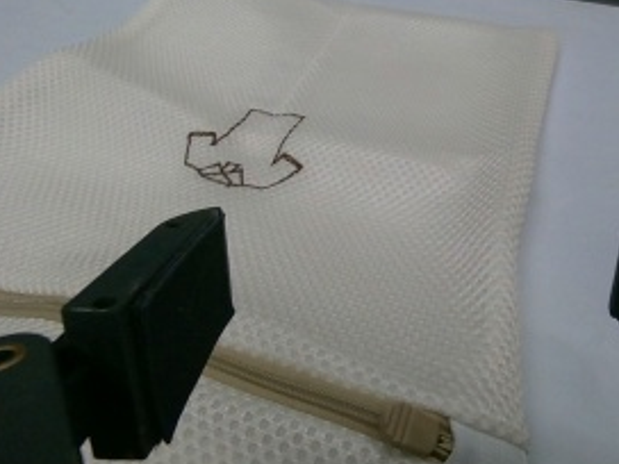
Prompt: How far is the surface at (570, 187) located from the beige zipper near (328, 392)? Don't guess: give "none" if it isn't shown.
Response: Around 154 mm.

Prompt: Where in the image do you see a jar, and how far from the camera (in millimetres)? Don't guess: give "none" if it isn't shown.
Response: none

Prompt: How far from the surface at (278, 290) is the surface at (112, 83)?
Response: Around 184 mm.

